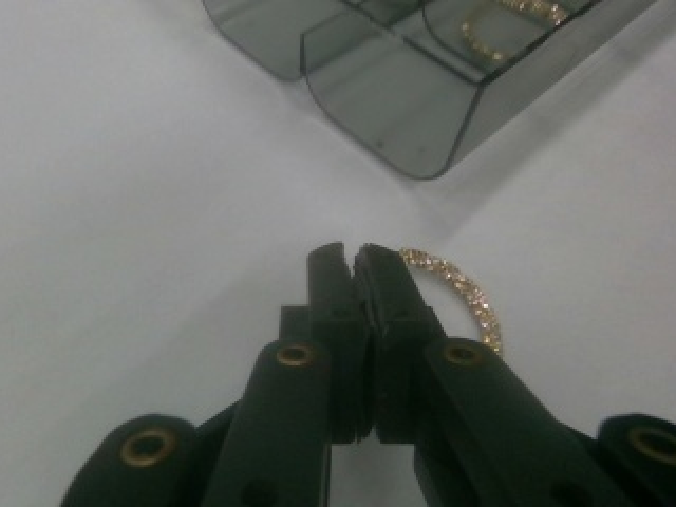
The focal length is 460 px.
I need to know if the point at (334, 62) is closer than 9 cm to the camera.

no

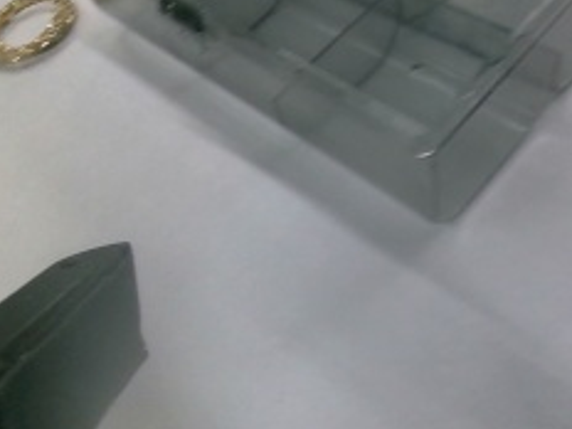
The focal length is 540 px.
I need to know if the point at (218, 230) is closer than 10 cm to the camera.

no

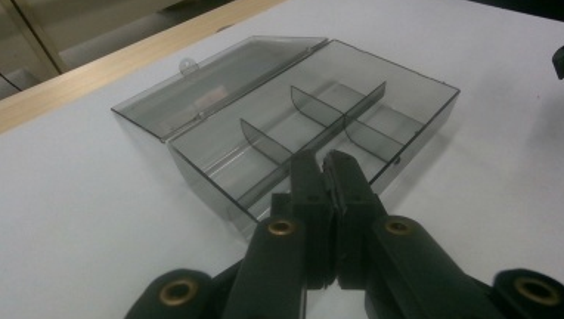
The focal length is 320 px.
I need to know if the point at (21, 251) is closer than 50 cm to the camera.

yes

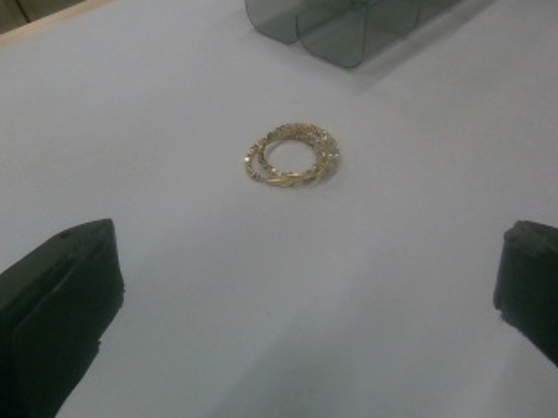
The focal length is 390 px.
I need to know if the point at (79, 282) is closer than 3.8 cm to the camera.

no

